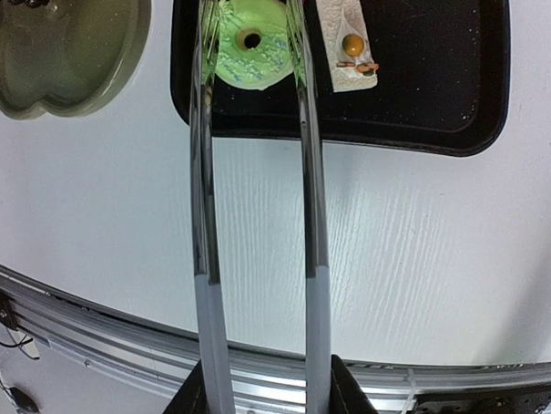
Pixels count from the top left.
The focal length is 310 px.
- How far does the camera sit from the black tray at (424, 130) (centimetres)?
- 20.3cm
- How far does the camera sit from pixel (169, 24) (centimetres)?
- 21.7cm
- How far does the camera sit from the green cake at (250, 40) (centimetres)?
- 18.7cm
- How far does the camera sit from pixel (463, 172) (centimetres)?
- 20.9cm
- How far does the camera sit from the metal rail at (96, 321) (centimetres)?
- 33.2cm
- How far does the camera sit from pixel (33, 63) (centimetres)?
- 24.4cm
